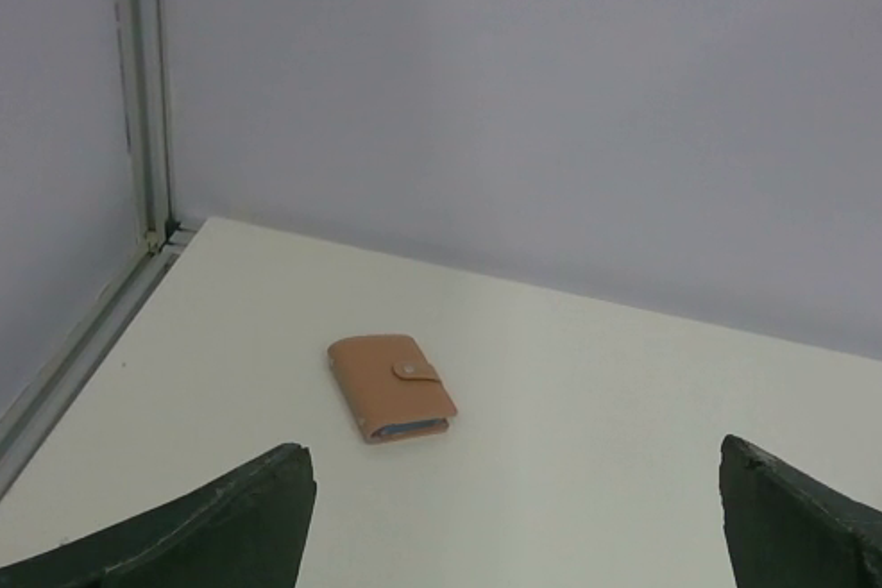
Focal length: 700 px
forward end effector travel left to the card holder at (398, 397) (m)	0.257
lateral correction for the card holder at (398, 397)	left
